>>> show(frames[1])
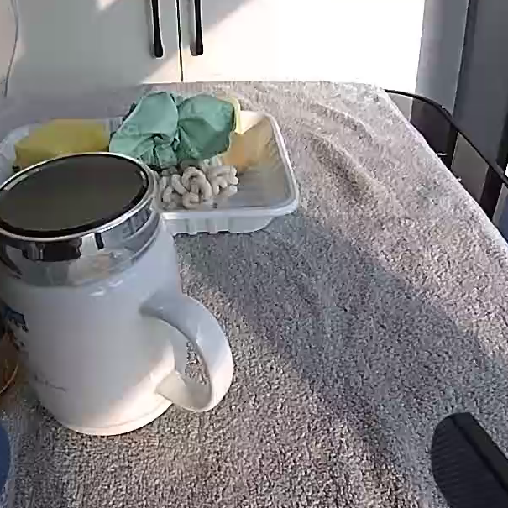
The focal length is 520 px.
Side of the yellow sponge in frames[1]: left.
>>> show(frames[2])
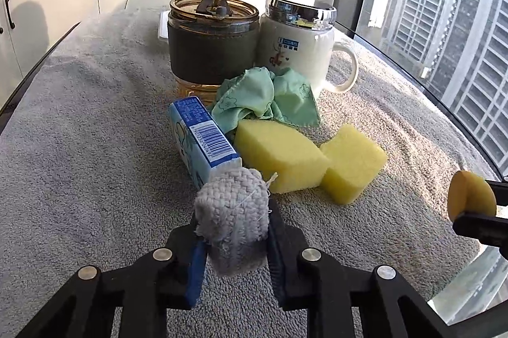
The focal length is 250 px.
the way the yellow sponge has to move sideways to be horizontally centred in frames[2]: left.
